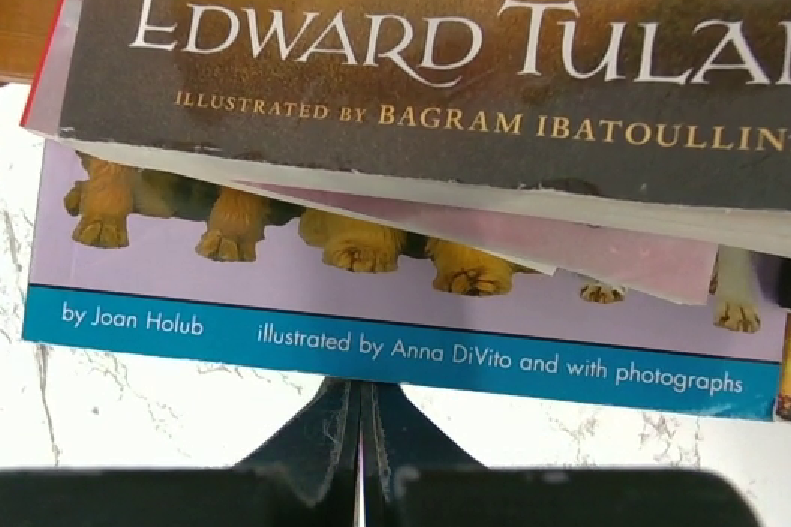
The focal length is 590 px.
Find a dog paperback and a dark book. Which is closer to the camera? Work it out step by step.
Dog paperback: pixel (459, 318), depth: about 10.9 cm
Dark book: pixel (629, 77), depth: about 7.2 cm
Comparison: 7.2 < 10.9
Closer: dark book
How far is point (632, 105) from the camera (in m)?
0.072
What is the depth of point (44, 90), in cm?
9.2
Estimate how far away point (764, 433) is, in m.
0.291
